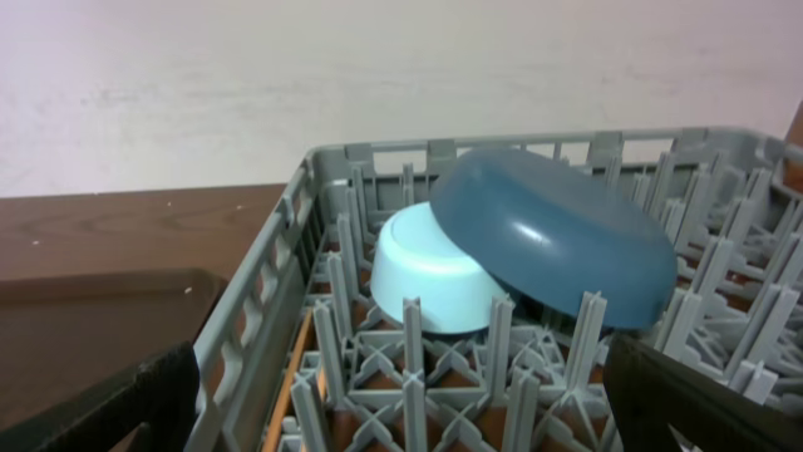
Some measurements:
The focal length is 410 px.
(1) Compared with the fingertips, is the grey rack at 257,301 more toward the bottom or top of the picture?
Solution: top
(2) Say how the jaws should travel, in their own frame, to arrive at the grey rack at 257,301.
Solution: 92 millimetres left, 85 millimetres down, 147 millimetres forward
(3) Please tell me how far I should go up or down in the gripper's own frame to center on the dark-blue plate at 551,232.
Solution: 39 millimetres down
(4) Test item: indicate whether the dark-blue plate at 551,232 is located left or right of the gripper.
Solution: right
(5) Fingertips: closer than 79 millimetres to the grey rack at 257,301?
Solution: no
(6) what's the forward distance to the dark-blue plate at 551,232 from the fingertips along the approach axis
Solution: 156 millimetres
